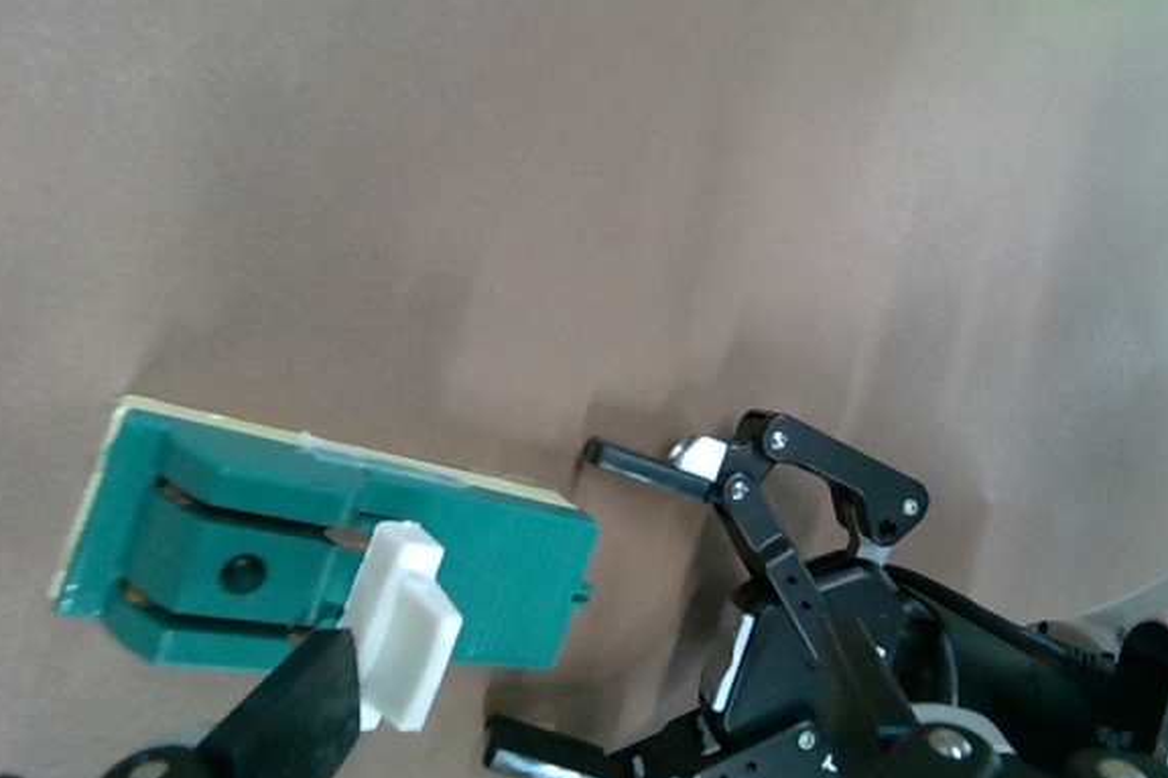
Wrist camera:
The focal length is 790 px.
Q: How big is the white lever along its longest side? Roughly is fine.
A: 38 millimeters
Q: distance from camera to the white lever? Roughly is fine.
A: 143 millimeters
